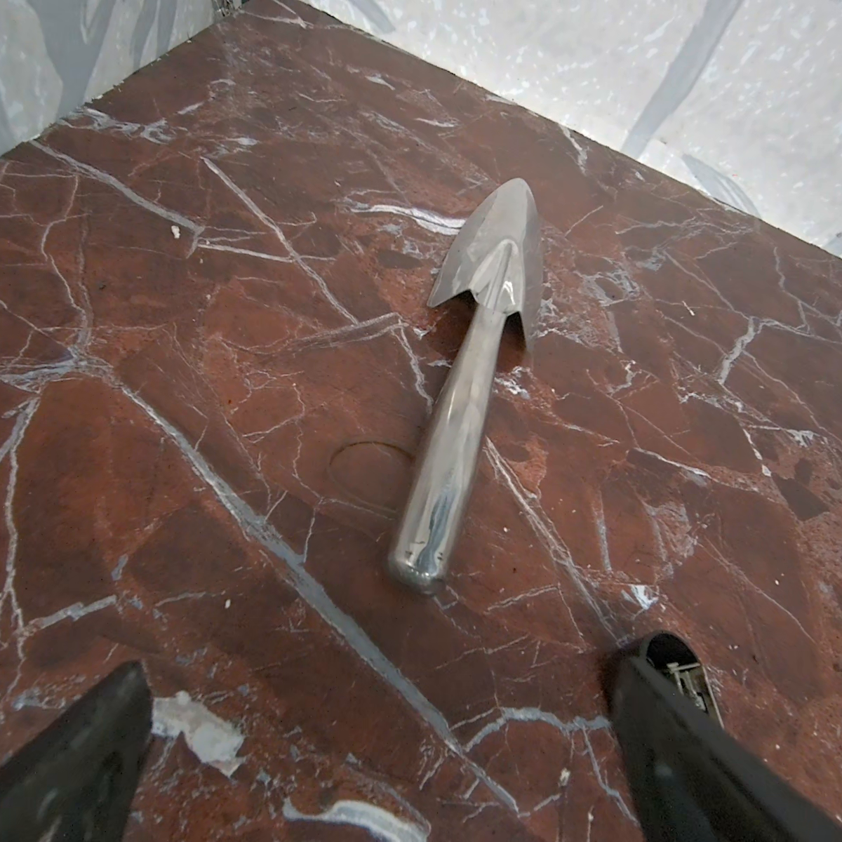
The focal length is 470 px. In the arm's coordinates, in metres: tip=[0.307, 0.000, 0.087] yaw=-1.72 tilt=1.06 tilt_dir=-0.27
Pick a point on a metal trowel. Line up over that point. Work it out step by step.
Metal trowel: at (469, 409)
Spot straight below the gripper: (324, 717)
Error right in the image ≈ 0.049 m
Error up in the image ≈ 0.102 m
Image right, in the arm's axes = (cos(yaw), sin(yaw)) = (cos(-1.72), sin(-1.72)) = (-0.149, -0.989)
Image up, in the arm's axes = (-sin(yaw), cos(yaw)) = (0.989, -0.149)
Move = error right * image right + error up * image up = 0.049 * (-0.149, -0.989) + 0.102 * (0.989, -0.149) = (0.094, -0.064) m
New position = tip + move = (0.307, 0.000) + (0.094, -0.064) = (0.401, -0.064) m
Distance to move = sqrt(0.094^2 + (-0.064)^2) = 0.114 m
Lined up to begin with (within 0.02 m)? 0.114 >= 0.02, so no
